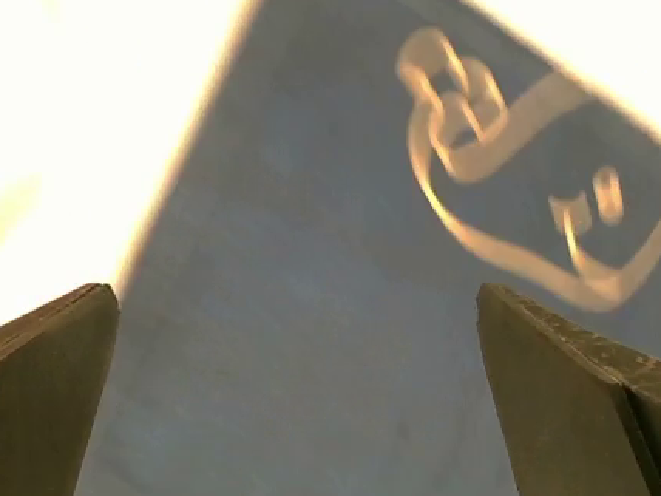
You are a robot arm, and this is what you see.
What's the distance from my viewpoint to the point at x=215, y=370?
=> 33.7 centimeters.
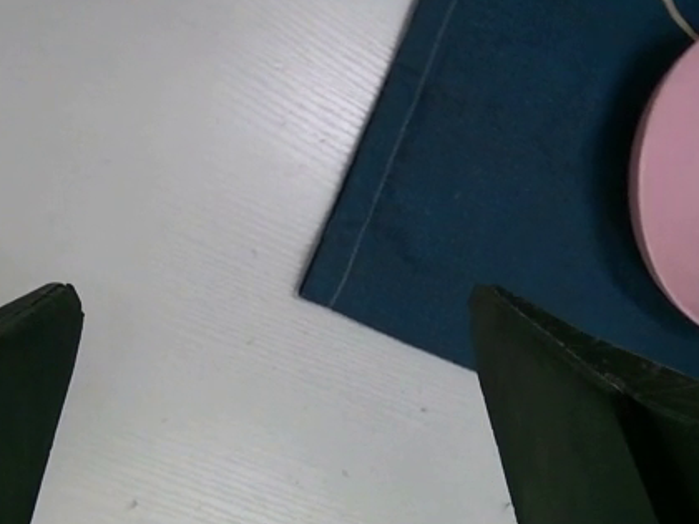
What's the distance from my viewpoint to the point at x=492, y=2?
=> 36.0 centimeters.
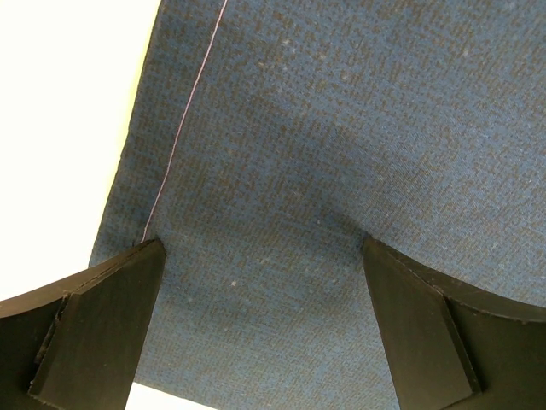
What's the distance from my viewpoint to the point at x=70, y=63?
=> 11.9 centimeters.
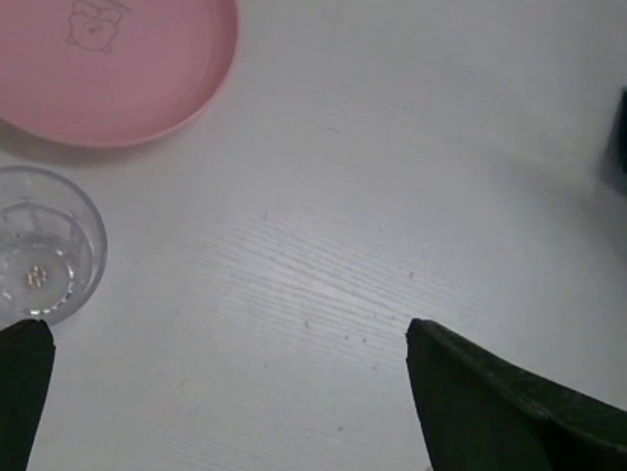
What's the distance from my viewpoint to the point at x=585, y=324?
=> 48.0 centimeters.
